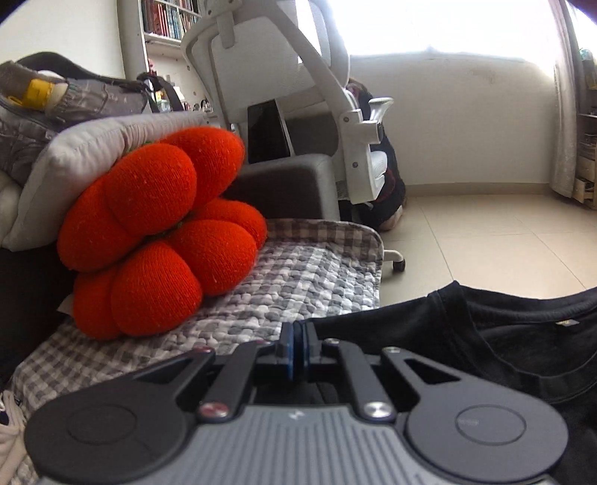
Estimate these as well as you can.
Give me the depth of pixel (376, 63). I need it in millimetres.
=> 1428 mm
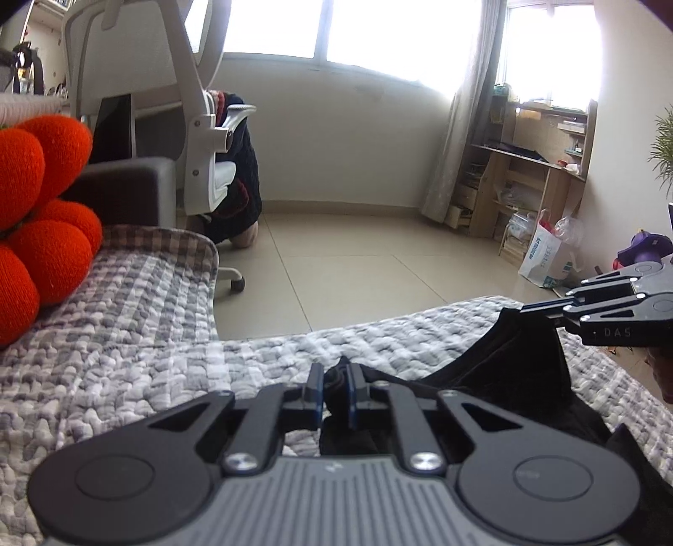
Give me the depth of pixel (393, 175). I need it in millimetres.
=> 2080 mm
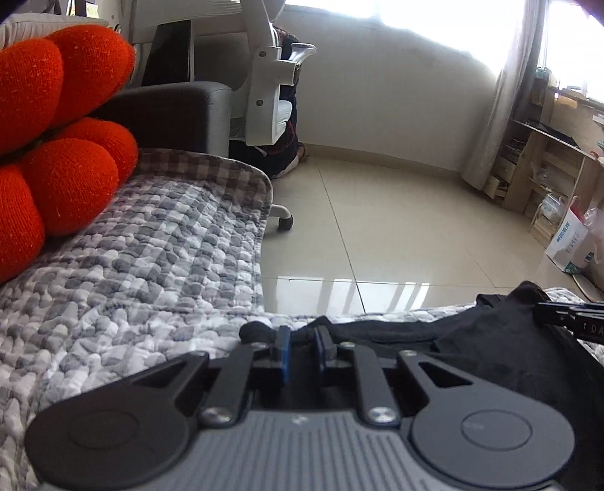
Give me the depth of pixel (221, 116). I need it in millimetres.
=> 410 mm
